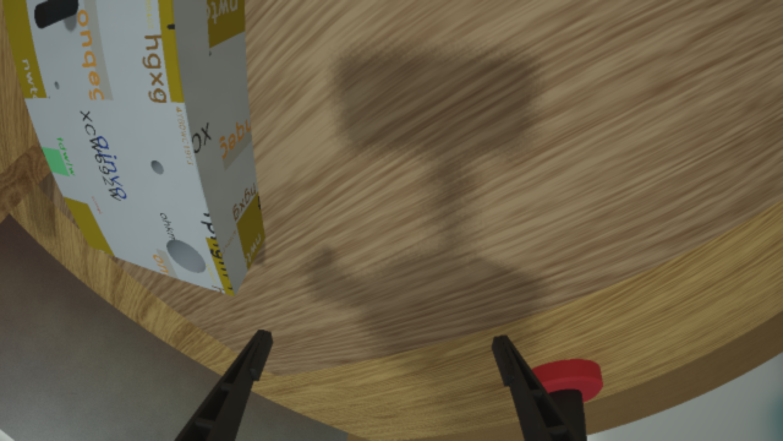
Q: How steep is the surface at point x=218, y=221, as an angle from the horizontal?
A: 89°
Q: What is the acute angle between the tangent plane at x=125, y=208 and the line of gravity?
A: 90°
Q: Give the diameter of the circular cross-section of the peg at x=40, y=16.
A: 10 mm
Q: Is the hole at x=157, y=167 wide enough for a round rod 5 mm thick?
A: yes
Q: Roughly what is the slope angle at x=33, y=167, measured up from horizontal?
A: 90°
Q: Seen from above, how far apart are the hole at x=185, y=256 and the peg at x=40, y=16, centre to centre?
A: 140 mm
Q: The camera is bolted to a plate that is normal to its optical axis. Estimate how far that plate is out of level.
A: 42°
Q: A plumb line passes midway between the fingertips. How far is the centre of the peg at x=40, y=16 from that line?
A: 175 mm
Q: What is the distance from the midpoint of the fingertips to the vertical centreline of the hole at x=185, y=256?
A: 118 mm
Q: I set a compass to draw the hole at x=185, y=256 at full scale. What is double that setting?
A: 26 mm
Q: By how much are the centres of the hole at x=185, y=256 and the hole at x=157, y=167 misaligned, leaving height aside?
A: 60 mm
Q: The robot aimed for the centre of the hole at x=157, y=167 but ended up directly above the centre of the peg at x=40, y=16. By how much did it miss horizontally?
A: 84 mm
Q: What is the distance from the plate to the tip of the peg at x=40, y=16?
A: 17 mm
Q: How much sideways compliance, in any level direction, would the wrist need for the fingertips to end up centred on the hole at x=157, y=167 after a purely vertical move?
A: 112 mm
